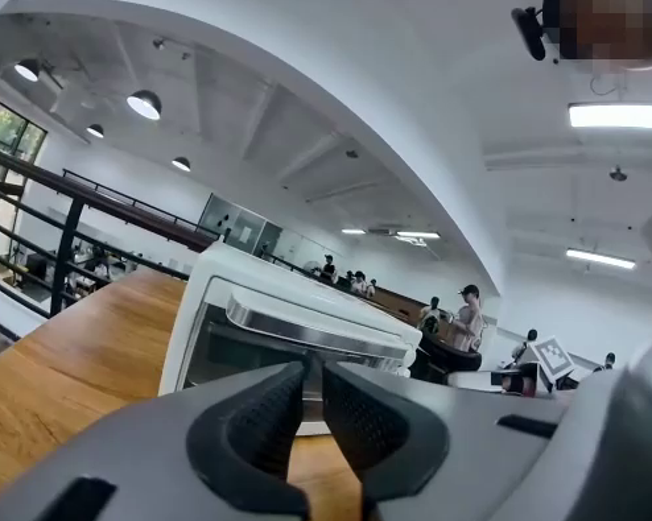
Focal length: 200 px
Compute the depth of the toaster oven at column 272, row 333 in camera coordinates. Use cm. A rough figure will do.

19 cm

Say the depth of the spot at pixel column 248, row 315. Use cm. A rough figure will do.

17 cm

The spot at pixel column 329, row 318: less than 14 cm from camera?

no

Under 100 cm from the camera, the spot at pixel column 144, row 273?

yes

